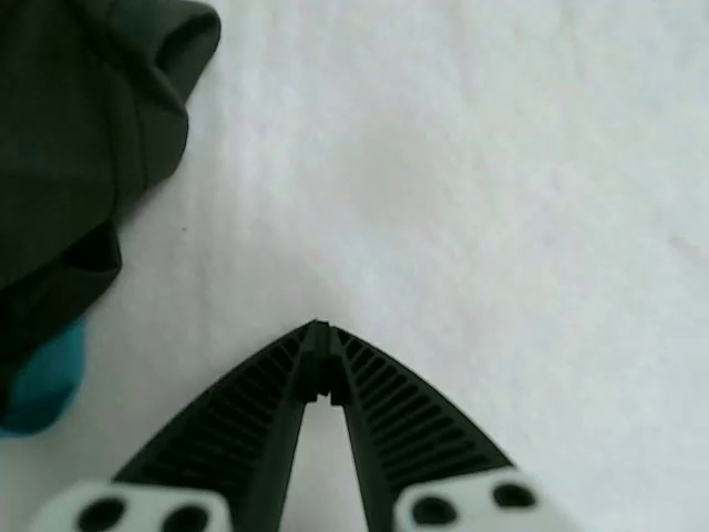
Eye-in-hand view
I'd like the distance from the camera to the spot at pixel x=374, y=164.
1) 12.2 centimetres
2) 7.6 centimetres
1
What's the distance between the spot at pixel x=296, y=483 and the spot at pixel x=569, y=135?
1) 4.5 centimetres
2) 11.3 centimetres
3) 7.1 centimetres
2
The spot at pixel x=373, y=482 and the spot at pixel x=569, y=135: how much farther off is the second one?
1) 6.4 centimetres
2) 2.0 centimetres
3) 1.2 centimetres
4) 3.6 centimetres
4
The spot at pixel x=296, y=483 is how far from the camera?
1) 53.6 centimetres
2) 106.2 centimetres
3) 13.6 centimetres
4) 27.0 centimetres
3
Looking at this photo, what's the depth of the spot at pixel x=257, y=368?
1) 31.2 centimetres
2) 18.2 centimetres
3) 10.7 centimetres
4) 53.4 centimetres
3
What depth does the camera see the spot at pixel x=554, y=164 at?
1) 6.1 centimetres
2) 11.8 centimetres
2
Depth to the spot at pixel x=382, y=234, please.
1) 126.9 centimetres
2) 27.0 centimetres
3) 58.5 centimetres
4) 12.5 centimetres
4
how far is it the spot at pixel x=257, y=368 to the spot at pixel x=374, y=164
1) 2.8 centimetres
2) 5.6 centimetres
2
